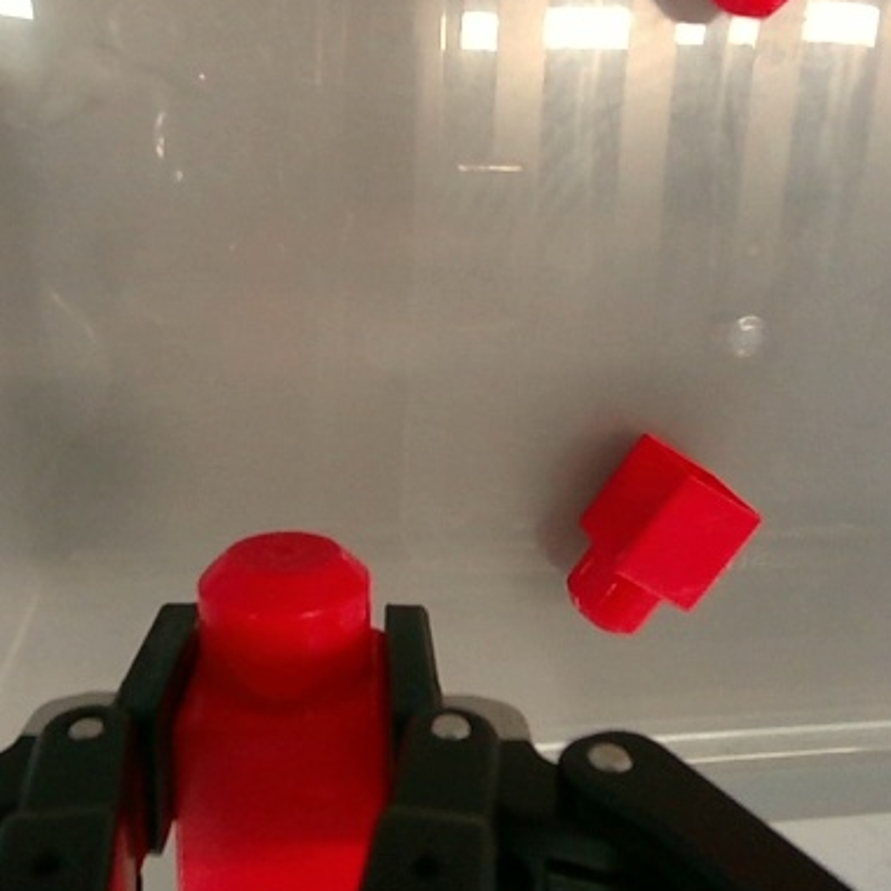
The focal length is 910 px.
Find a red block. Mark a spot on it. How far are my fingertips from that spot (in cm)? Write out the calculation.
Where the fingertips would meet: pixel (290, 693), depth ≈ 16.4 cm
Red block: pixel (664, 526), depth ≈ 26.6 cm
Forward = object depth − fingertip depth = 26.6 − 16.4 = 10.2 cm
Right of the fingertips ≈ 10.4 cm
Down from the fingertips ≈ -1.0 cm
Straight-line distance = √(forward² + right² + down²) = √(10.2² + 10.4² + (-1.0)²) = 14.6 cm
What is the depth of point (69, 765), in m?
0.109
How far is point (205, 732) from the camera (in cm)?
13.0
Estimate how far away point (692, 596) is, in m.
0.273
